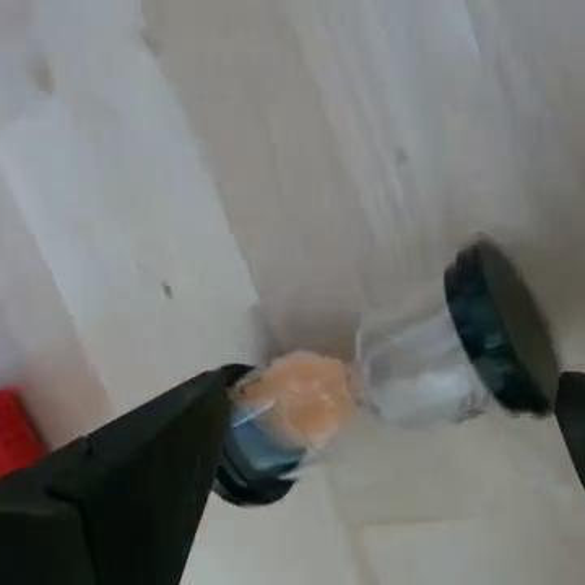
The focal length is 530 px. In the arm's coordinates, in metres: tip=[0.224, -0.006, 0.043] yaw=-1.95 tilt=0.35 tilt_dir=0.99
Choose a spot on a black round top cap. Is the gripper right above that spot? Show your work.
Black round top cap: pixel (494, 311)
Where the gripper would land: (409, 359)
Error right in the picture: about 0.019 m
Error up in the picture: about 0.015 m
Picture right, in the arm's axes = (cos(yaw), sin(yaw)) = (cos(-1.95), sin(-1.95)) = (-0.370, -0.929)
Picture up, in the arm's axes = (-sin(yaw), cos(yaw)) = (0.929, -0.370)
Move = error right * picture right + error up * picture up = 0.019 * (-0.370, -0.929) + 0.015 * (0.929, -0.370) = (0.007, -0.023) m
New position = tip + move = (0.224, -0.006) + (0.007, -0.023) = (0.231, -0.029) m
Distance to move = sqrt(0.007^2 + (-0.023)^2) = 0.024 m
Lined up (within 0.02 m)? 0.024 >= 0.02, so no
